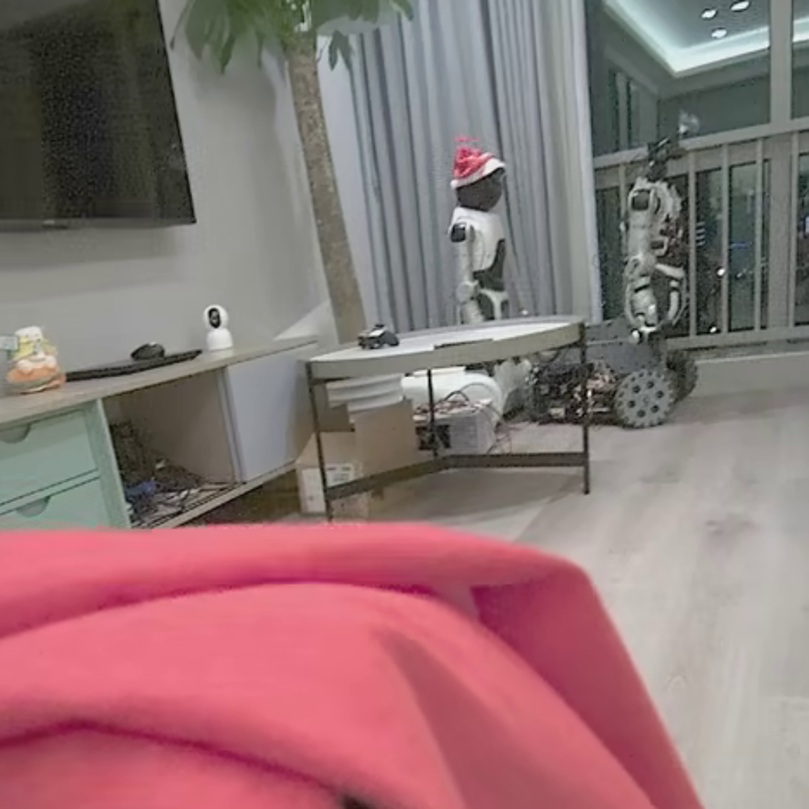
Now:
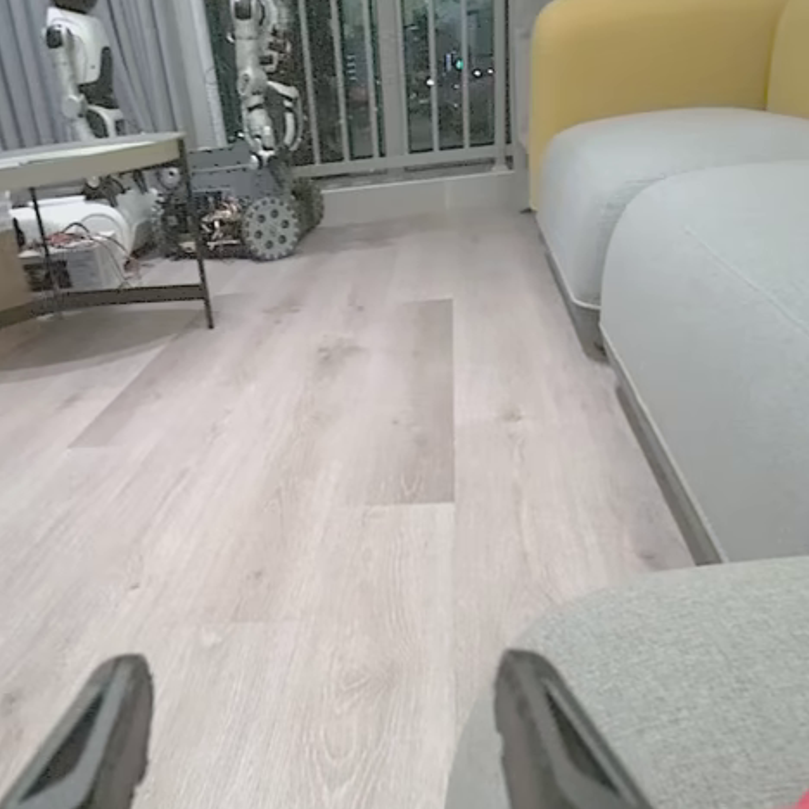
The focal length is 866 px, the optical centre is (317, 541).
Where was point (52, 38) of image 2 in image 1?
[456, 234]
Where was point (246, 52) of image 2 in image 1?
[638, 239]
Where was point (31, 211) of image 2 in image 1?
[422, 380]
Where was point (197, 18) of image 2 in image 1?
[588, 209]
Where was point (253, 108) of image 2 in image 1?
[639, 288]
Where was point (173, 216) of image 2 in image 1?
[545, 385]
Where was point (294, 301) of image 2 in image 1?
[672, 471]
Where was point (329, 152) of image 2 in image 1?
[705, 325]
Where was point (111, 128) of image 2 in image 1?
[497, 309]
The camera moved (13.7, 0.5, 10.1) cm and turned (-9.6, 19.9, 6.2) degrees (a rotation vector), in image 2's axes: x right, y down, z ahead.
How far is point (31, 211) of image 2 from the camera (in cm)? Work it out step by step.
In image 1: (422, 380)
Lens distortion: small
Corrected for the turn = (422, 380) rotated by (9.6, -19.9, -6.2) degrees = (87, 222)
Disparity in x = 87 − 31 = 56 px
Pixels from centre = 87 − 317 = -230 px
Depth = (focal length × move right − pixels from centre × move ahead) / disparity = (866 × 13.7 − (-230) × 10.1) / 56 = (11864.2 − (-2323)) / 56 = 14187.2 / 56 = 253.3 cm
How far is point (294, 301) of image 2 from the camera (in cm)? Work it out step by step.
In image 1: (672, 471)
Lens distortion: small
Corrected for the turn = (672, 471) rotated by (9.6, -19.9, -6.2) degrees = (342, 310)
Disparity in x = 342 − 294 = 48 px
Pixels from centre = 342 − 317 = 25 px
Depth = (focal length × move right − pixels from centre × move ahead) / disparity = (866 × 13.7 − 25 × 10.1) / 48 = (11864.2 − 252.5) / 48 = 11611.7 / 48 = 241.9 cm
